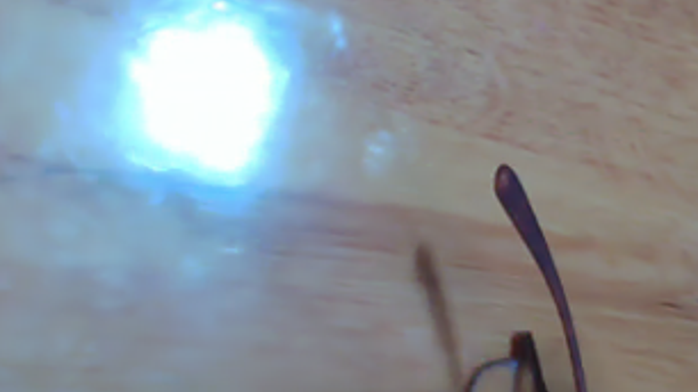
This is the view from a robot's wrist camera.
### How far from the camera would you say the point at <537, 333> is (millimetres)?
318 mm.

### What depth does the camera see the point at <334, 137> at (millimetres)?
310 mm.

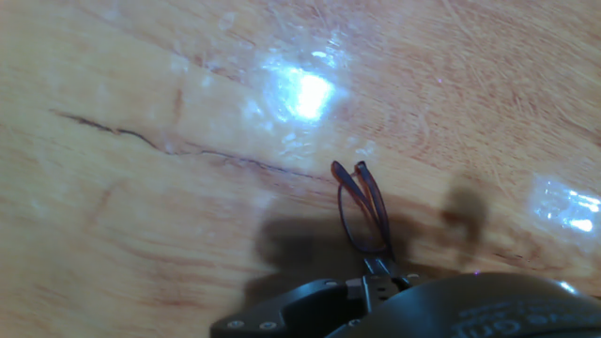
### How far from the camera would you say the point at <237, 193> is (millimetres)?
257 mm.

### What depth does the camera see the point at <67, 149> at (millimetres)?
252 mm.

